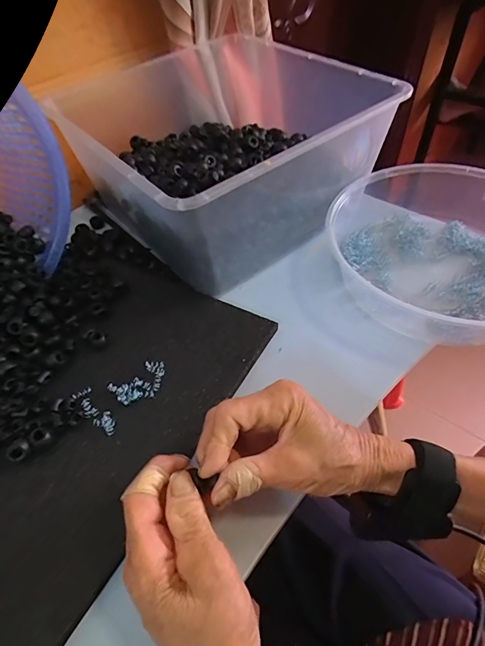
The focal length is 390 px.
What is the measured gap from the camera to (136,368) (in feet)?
1.18

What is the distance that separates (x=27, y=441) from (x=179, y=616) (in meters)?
0.18

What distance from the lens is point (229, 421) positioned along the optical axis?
0.25 m

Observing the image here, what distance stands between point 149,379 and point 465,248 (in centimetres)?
37.1

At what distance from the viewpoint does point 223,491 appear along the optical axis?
23.5cm

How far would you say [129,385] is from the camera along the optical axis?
1.121 ft

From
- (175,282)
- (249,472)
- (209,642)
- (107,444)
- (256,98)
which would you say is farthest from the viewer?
(256,98)

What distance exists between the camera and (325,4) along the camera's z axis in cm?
109.8

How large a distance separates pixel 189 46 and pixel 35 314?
402 millimetres

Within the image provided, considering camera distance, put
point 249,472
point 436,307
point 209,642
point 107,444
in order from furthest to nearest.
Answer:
point 436,307 > point 107,444 > point 249,472 > point 209,642

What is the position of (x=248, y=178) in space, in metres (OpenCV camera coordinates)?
(0.005, -0.114, 0.313)

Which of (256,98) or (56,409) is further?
(256,98)

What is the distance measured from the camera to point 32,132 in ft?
1.21

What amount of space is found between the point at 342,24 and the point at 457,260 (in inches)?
42.80

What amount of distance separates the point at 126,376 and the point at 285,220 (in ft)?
0.74

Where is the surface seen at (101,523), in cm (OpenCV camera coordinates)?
(-9.8, 14.0, 27.6)

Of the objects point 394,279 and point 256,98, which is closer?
point 394,279

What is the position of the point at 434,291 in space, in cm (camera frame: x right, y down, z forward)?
(19.8, -3.3, 40.6)

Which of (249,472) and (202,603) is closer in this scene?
(202,603)

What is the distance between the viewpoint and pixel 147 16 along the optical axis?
498 millimetres

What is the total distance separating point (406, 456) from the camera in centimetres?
26.0

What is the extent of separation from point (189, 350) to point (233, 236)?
0.12m

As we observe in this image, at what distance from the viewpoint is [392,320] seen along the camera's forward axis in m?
0.39
